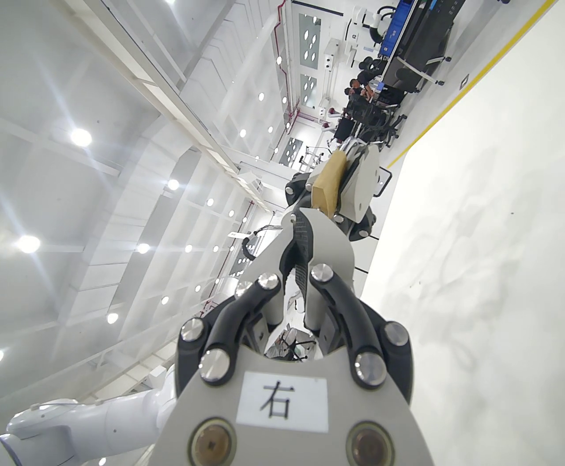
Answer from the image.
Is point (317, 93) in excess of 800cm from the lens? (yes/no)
No
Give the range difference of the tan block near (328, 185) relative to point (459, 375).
-5cm
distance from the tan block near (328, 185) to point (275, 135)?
650cm
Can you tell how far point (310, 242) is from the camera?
10cm
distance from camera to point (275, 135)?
616cm
